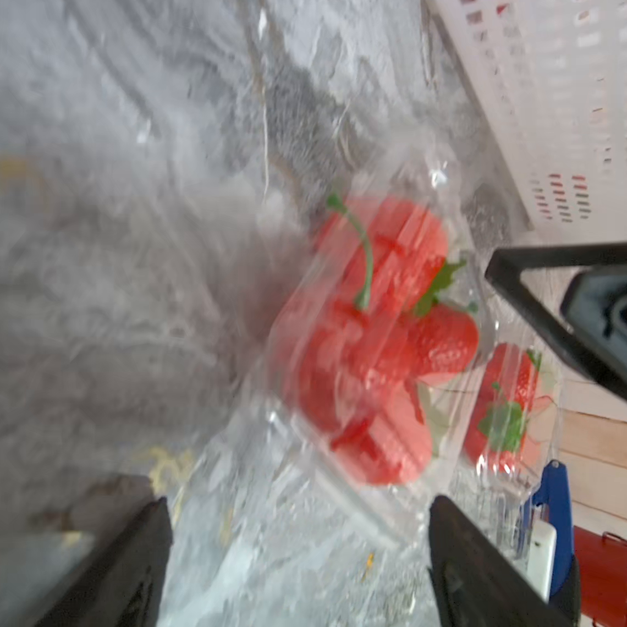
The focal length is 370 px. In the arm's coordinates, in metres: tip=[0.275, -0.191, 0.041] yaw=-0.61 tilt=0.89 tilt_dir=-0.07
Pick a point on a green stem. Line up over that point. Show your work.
Green stem: at (334, 204)
Spot straight below the gripper: (235, 476)
Error right in the image ≈ 0.046 m
Error up in the image ≈ 0.083 m
Image right, in the arm's axes = (cos(yaw), sin(yaw)) = (cos(-0.61), sin(-0.61)) = (0.820, -0.573)
Image up, in the arm's axes = (-sin(yaw), cos(yaw)) = (0.573, 0.820)
Move = error right × image right + error up × image up = 0.046 × (0.820, -0.573) + 0.083 × (0.573, 0.820) = (0.085, 0.042) m
Goal = tip + move = (0.275, -0.191) + (0.085, 0.042) = (0.360, -0.149) m
Distance to move = √(0.085² + 0.042²) = 0.095 m
Lined up before moving (within 0.02 m)? 0.095 ≥ 0.02, so no
